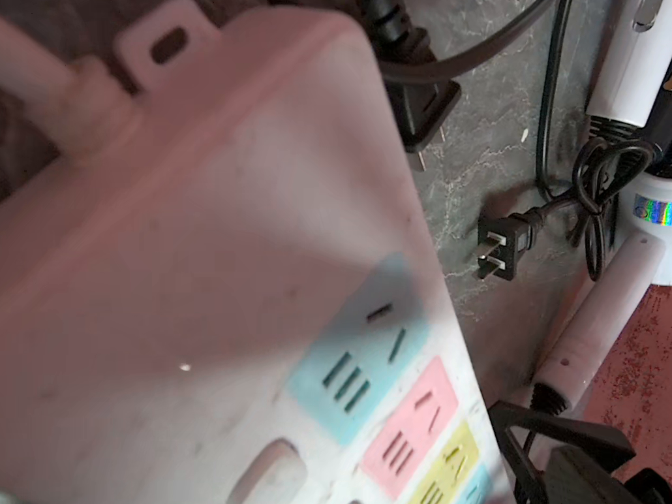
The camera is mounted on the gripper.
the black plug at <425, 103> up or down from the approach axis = up
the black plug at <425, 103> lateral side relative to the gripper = right
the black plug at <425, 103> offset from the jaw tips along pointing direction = 6 cm
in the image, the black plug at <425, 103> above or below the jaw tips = above
